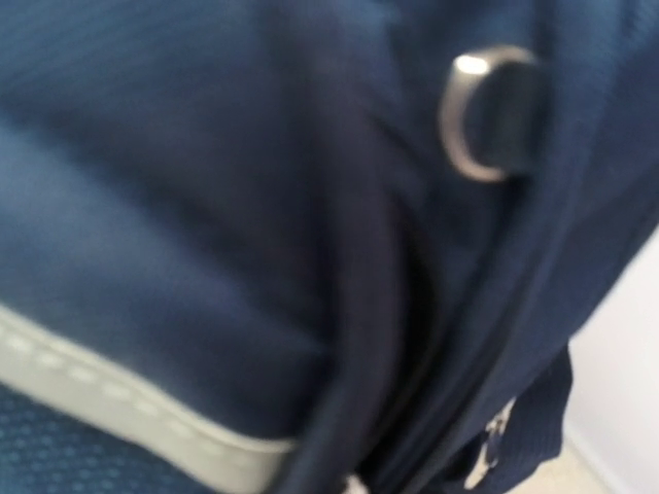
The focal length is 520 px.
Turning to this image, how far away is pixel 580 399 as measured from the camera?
544mm

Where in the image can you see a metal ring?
(476, 112)

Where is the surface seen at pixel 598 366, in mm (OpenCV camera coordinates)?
(299, 131, 527)

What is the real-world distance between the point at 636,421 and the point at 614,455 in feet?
0.166

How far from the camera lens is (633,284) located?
1.618 ft

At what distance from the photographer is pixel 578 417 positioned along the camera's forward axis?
547 millimetres

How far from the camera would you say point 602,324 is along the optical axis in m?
0.521

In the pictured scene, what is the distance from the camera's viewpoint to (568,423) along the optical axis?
1.811 feet

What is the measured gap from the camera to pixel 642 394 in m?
0.492

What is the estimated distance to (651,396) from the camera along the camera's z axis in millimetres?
485

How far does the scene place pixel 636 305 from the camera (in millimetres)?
492

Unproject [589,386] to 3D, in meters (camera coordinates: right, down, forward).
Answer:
(0.294, 0.154, 0.536)
